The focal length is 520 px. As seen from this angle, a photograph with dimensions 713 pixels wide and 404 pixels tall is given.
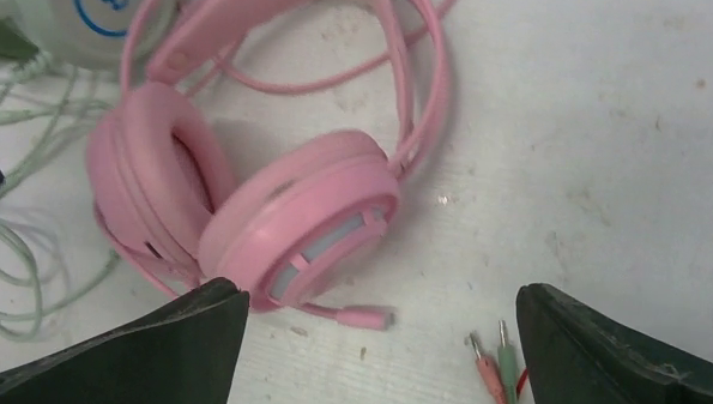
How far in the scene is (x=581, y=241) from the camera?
274 millimetres

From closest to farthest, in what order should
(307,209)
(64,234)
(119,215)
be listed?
(307,209), (119,215), (64,234)

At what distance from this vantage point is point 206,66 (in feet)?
1.17

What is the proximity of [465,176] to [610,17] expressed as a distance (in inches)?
4.63

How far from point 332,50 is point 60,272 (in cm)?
24.6

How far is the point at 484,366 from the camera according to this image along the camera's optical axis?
28.0 centimetres

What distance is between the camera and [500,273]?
28.6cm

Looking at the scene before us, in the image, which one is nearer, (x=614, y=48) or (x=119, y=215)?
(x=119, y=215)

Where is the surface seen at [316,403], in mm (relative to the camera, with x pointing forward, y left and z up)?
(311, 23, -122)

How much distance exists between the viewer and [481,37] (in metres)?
0.30

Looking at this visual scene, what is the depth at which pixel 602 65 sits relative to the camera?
0.28 m

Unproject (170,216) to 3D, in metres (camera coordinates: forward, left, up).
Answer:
(0.244, 0.085, -0.007)

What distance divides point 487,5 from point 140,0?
0.20m

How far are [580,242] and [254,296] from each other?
17.3 cm

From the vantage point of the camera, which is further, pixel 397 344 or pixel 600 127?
pixel 397 344

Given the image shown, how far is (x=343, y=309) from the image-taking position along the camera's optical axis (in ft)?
1.01

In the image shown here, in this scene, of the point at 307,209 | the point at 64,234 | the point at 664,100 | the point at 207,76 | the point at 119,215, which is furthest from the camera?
the point at 64,234

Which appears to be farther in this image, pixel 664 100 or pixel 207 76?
pixel 207 76

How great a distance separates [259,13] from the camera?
32.0cm

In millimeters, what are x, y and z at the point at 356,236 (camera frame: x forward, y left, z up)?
(235, 0, -16)

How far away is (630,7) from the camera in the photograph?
278mm

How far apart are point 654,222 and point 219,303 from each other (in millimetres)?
235

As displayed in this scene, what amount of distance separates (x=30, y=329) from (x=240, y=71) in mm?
238
